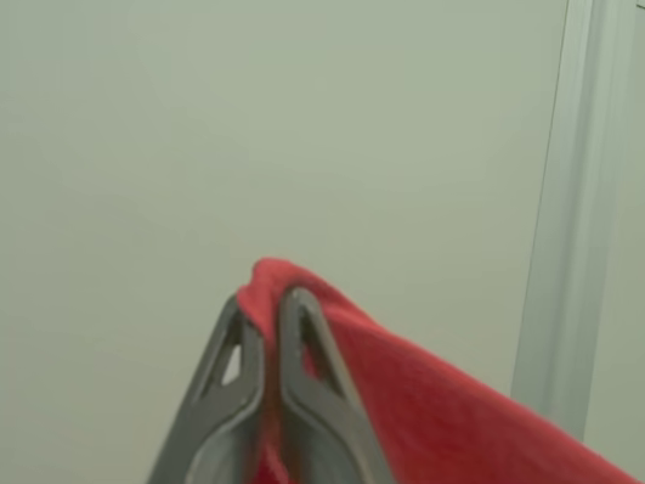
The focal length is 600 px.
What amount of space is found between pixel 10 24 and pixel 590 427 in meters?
0.58

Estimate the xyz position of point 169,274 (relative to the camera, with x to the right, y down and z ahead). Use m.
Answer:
(-0.116, 0.024, 0.440)

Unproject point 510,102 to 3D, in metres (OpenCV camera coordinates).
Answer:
(0.165, -0.123, 0.559)

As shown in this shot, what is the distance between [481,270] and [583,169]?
14.2 centimetres

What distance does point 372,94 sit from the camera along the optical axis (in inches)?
20.27

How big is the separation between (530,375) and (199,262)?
30.4cm

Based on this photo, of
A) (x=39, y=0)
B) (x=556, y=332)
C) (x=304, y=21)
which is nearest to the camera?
(x=39, y=0)

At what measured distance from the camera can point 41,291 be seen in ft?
1.32

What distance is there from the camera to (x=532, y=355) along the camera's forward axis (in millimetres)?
539

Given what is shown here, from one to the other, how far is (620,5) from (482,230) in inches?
10.32

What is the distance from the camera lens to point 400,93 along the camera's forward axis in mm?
524

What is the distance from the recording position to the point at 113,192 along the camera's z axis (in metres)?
0.43

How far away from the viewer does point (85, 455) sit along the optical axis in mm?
396

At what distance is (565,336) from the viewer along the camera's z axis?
55.2 cm

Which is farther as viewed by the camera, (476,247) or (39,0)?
(476,247)

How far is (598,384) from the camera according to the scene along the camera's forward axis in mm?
552

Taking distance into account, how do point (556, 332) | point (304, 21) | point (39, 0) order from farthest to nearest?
point (556, 332), point (304, 21), point (39, 0)

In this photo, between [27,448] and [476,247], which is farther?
[476,247]

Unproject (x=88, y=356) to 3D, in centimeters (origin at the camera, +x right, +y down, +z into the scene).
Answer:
(-16.9, 8.3, 40.9)

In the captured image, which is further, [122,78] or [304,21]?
[304,21]

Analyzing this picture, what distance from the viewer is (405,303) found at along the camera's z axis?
0.50 metres

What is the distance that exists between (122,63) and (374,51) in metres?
0.21

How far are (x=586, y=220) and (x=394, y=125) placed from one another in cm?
20.1
